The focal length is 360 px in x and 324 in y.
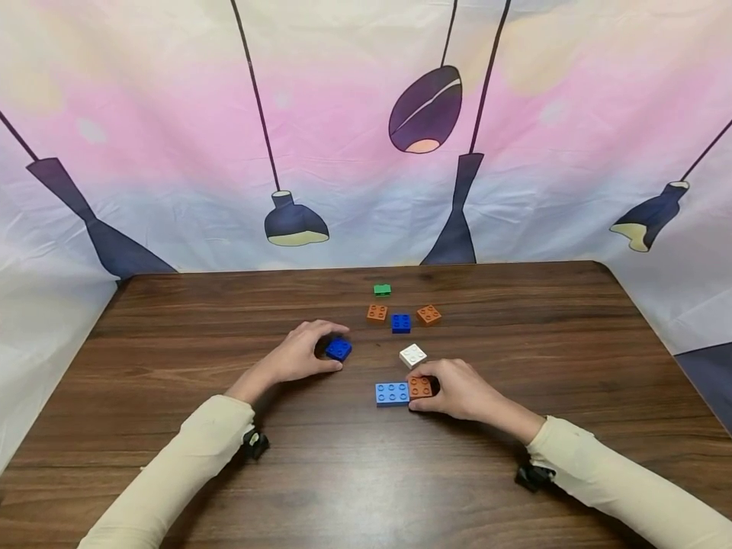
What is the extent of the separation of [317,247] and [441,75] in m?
0.374

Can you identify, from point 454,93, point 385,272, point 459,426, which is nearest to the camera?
point 454,93

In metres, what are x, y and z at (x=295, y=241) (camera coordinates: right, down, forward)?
(-0.132, -0.068, 0.666)

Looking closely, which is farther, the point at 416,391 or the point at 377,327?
the point at 377,327

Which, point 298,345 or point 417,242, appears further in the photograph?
point 417,242

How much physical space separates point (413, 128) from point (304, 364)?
1.297ft

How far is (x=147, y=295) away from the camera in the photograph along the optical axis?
27.66 inches

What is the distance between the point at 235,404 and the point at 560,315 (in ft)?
1.854

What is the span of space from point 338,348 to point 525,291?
1.250 feet

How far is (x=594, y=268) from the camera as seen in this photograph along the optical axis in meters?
0.734

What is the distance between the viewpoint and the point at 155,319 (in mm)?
660

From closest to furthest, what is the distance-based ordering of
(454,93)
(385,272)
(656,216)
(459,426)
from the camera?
(454,93) → (459,426) → (656,216) → (385,272)

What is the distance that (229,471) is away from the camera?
1.574ft

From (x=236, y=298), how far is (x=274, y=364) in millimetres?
255

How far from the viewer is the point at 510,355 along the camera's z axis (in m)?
0.595

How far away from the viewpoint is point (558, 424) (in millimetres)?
413

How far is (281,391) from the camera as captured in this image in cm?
56.5

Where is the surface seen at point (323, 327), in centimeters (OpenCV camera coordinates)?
(-6.6, 9.2, 56.6)

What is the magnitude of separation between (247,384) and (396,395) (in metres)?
0.214

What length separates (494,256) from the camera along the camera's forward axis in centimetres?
73.1

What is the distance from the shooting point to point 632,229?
2.053ft

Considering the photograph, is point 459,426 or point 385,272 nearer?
point 459,426

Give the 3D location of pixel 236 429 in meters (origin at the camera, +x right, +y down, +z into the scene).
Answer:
(-0.155, 0.205, 0.429)
